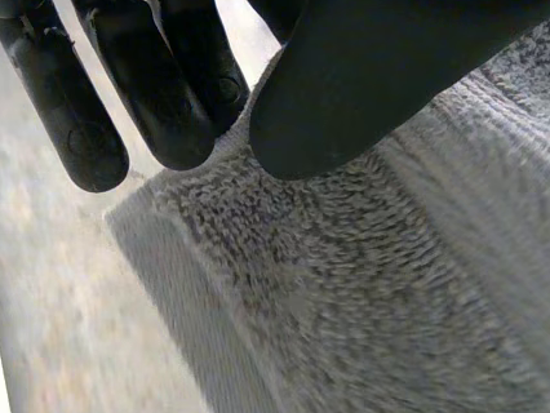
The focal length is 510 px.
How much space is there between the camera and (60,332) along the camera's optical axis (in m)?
0.61

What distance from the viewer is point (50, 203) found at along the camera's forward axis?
0.70 metres

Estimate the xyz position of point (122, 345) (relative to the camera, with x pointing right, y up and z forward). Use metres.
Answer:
(-0.181, -0.164, 0.598)

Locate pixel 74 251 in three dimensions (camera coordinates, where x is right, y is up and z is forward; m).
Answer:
(-0.266, -0.059, 0.658)

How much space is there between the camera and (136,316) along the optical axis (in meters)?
0.61

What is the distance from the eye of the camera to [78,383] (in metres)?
0.58

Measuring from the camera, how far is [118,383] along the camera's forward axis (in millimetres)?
577

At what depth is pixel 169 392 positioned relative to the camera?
570 millimetres

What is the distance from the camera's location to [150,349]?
1.948 feet

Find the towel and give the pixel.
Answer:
(447, 302)

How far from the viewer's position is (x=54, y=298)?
0.63 m
